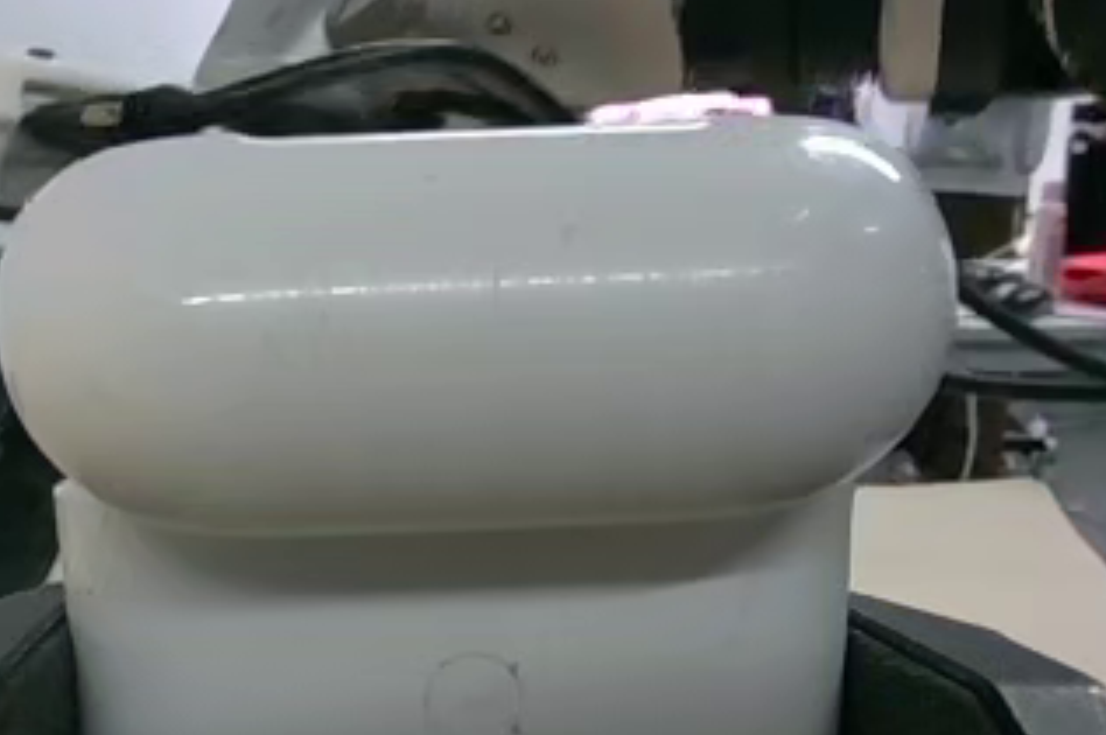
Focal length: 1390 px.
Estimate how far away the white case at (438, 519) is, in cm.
8.8
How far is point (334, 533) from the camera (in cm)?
8.1
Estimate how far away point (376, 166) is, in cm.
7.7
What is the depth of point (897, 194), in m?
0.077
